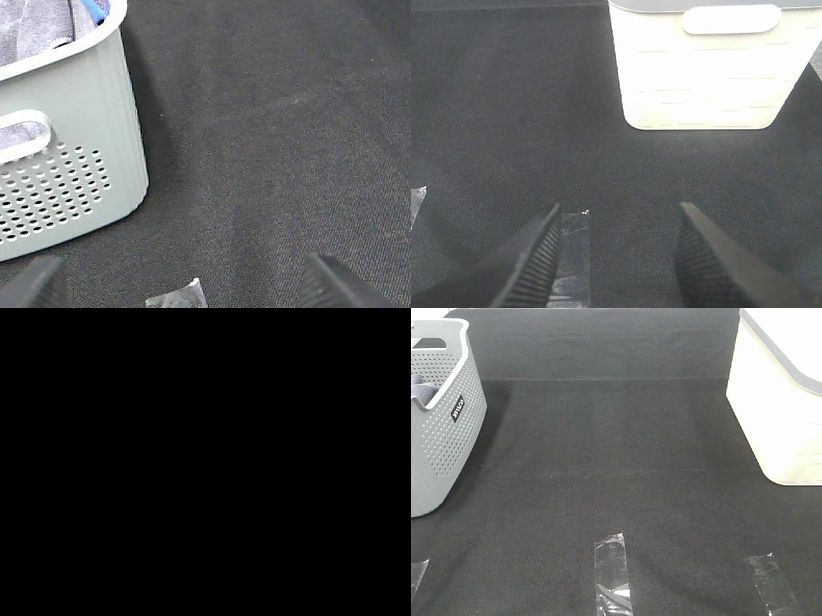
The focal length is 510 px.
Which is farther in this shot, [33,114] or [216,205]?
[216,205]

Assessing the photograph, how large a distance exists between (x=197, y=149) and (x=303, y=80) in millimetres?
140

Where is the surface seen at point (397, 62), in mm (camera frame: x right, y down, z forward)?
(198, -94, 546)

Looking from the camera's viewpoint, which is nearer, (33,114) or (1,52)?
(33,114)

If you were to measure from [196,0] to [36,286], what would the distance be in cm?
59.7

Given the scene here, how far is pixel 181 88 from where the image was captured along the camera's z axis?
54.5 cm

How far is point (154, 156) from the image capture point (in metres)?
0.485

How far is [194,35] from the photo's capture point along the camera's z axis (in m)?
0.605

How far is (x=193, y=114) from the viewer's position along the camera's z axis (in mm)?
517

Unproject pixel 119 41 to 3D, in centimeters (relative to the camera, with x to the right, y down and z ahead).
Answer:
(-5.4, -7.1, 32.2)

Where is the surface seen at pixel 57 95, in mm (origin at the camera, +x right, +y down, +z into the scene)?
(-91, -36, 312)

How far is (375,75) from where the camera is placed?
21.10 inches

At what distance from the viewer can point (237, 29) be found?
60.5cm

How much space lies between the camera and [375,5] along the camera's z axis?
0.614m

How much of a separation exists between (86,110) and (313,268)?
24.8 centimetres

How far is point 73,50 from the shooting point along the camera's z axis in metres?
0.290

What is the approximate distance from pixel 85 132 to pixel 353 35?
1.177 feet

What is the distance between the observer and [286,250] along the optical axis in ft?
1.350

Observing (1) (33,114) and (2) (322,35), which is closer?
(1) (33,114)

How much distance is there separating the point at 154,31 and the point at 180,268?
1.045 feet

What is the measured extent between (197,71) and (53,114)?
0.861 feet
